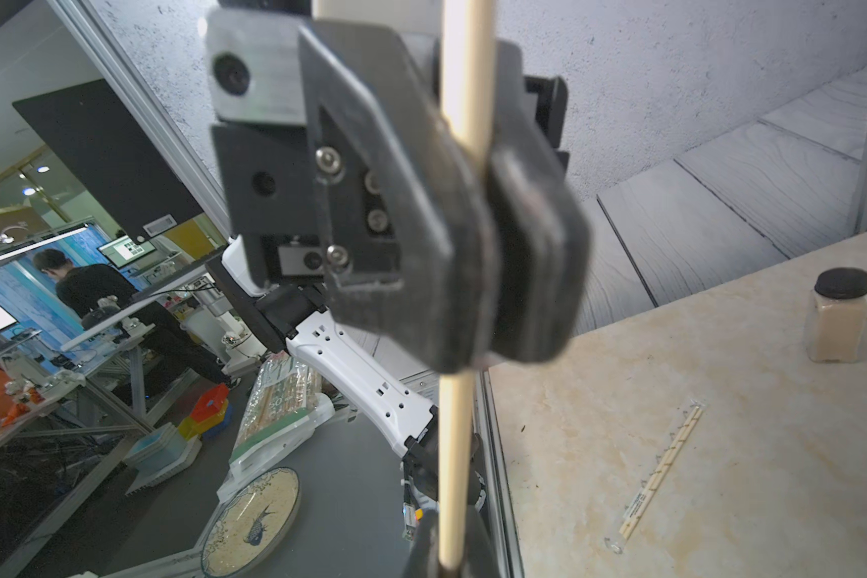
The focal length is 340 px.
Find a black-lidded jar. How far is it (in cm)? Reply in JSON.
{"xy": [838, 319], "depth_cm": 38.5}
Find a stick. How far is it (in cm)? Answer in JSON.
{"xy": [448, 577], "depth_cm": 7.2}
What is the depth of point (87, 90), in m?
0.51
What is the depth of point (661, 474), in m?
0.40
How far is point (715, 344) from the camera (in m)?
0.50
